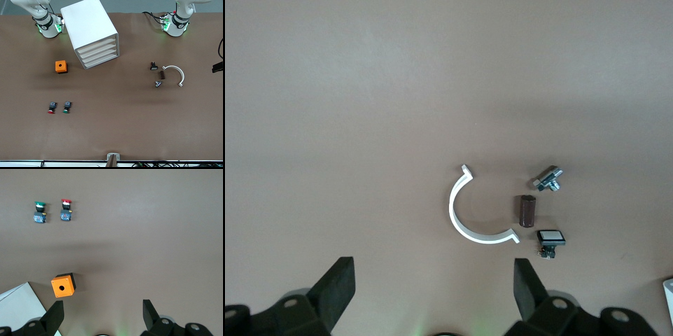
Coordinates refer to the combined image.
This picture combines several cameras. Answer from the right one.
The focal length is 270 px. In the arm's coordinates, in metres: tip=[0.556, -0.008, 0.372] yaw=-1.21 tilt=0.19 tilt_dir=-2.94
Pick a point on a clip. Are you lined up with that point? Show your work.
Clip: pixel (468, 232)
Going straight down, the gripper lands at: (451, 150)
Offset right in the picture ≈ 0.032 m
Offset up in the picture ≈ -0.177 m
Picture right, in the arm's axes = (cos(yaw), sin(yaw)) = (cos(-1.21), sin(-1.21)) = (0.353, -0.936)
Picture up, in the arm's axes = (-sin(yaw), cos(yaw)) = (0.936, 0.353)
Move = offset right × picture right + offset up × picture up = 0.032 × (0.353, -0.936) + (-0.177) × (0.936, 0.353) = (-0.154, -0.092) m
Target = tip + move = (0.556, -0.008) + (-0.154, -0.092) = (0.402, -0.100) m
Distance to move = √((-0.154)² + (-0.092)²) = 0.179 m
Lined up (within 0.02 m)? 0.179 ≥ 0.02, so no
